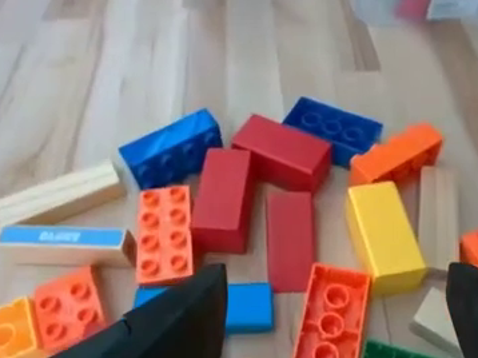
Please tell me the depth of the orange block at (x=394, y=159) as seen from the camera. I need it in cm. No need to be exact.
Approx. 27 centimetres
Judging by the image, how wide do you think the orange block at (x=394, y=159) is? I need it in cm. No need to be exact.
Approx. 3 centimetres
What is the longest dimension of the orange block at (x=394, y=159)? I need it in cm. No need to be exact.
Approx. 7 centimetres
